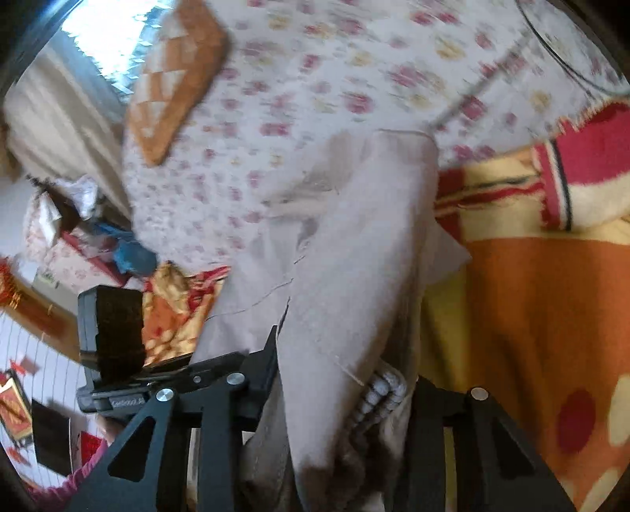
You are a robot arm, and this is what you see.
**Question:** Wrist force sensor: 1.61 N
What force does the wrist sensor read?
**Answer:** The wrist force sensor reads 1.61 N.

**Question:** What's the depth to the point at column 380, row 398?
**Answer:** I'd estimate 2.6 inches.

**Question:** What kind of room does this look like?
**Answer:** A bedroom

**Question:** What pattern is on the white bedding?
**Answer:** Small pink and yellow flowers

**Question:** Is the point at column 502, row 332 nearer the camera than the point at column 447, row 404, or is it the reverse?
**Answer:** The point at column 447, row 404 is closer.

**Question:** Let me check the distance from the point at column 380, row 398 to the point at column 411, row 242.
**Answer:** About 2.1 inches.

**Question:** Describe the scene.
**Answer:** A black gripper is holding up a bunched piece of greyish-beige fabric in front of a bed with floral bedding. A colourful orange, red and yellow cloth lies to the right. At the left are a pale curtain by a bright window and some clutter.

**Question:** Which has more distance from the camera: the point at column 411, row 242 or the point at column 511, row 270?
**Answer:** It would be the point at column 511, row 270.

